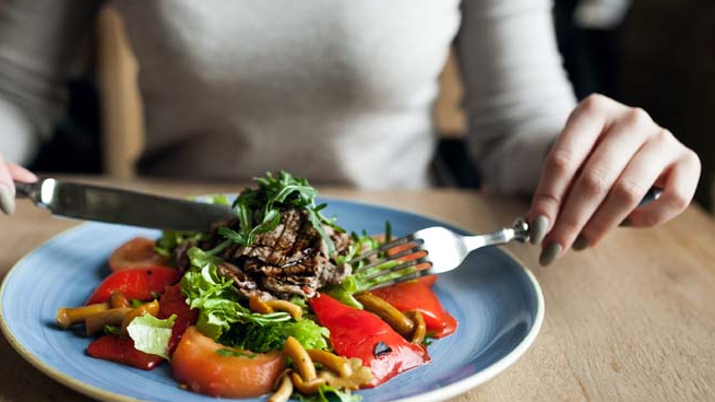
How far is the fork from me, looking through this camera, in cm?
~57.7cm
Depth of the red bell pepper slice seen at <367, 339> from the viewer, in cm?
~50.7cm
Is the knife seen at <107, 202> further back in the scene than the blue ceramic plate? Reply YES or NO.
YES
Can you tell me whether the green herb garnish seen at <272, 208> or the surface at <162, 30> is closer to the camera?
The green herb garnish seen at <272, 208>
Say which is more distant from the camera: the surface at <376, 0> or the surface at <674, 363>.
The surface at <376, 0>
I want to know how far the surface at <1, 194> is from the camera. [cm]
~59.4cm
